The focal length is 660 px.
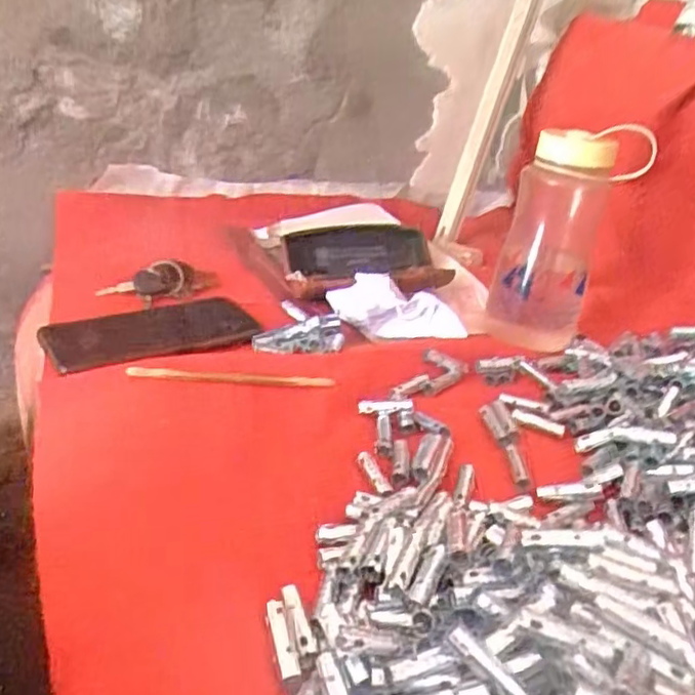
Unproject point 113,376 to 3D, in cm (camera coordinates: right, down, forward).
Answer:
(-16.4, 2.0, 46.4)

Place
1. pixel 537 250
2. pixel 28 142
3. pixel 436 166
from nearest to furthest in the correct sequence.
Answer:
1. pixel 537 250
2. pixel 28 142
3. pixel 436 166

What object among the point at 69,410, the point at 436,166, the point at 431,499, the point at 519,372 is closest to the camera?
the point at 431,499

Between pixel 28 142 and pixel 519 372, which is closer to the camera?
pixel 519 372

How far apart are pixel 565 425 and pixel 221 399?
256mm

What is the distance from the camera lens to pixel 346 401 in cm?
48.7

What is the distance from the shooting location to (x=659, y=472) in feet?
1.454

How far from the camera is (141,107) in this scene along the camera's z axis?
0.693 m

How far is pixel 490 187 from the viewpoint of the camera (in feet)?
3.033

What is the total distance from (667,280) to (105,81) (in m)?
0.608

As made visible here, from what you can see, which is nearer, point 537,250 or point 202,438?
point 202,438

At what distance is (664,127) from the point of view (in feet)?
2.178

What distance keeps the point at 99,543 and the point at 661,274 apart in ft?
1.905

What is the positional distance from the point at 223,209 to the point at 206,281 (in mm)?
156

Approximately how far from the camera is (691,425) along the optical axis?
477 millimetres

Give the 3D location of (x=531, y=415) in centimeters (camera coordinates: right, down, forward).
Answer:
(13.9, 5.2, 50.2)

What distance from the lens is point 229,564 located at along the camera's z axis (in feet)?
1.581

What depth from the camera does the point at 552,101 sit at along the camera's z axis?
81.2 cm

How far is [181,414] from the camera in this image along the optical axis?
47.0cm

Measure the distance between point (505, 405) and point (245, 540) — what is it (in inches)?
8.62

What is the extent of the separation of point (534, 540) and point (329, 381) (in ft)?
0.674

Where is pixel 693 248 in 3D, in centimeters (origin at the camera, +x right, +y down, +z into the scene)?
(34.4, -9.8, 66.0)

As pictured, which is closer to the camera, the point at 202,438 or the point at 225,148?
the point at 202,438
